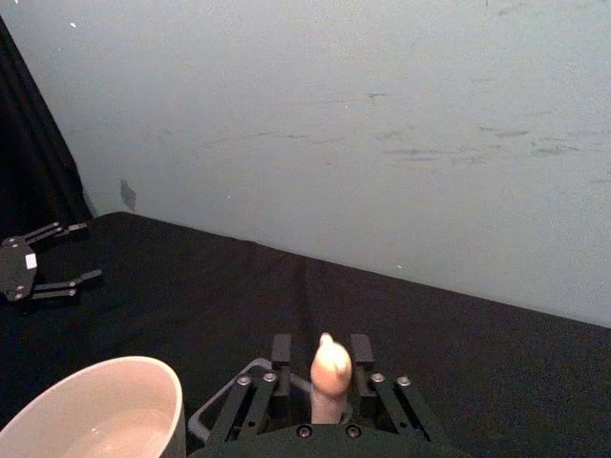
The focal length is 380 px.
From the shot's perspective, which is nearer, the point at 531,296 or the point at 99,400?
the point at 99,400

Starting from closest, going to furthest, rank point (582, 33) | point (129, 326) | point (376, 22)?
point (582, 33) < point (376, 22) < point (129, 326)

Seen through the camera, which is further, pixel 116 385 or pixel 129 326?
pixel 129 326

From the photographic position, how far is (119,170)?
30.84 inches

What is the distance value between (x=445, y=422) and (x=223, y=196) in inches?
17.74

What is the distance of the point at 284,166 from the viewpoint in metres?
0.506

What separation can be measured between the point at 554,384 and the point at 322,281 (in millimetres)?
259

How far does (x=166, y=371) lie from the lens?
28.5 cm

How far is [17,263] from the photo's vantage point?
0.357 m

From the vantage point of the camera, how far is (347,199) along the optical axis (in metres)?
0.468

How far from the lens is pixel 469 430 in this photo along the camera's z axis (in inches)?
10.99

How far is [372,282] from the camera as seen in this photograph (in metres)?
0.462

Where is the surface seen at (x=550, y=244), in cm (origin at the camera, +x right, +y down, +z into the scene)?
(23.2, 1.5, 35.0)

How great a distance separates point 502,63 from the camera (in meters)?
0.309

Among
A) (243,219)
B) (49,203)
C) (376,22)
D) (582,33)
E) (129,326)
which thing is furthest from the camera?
(49,203)

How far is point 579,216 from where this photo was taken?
1.066 feet

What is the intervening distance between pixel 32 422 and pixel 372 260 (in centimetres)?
37.3

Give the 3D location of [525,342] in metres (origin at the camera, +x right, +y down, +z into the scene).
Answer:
(0.206, 0.105, 0.345)

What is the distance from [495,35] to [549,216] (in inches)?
6.48

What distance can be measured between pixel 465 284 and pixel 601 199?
15.7 centimetres

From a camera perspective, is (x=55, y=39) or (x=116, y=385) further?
(x=55, y=39)

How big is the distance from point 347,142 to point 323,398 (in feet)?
1.081

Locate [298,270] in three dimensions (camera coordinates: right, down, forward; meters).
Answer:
(-0.007, 0.056, 0.511)
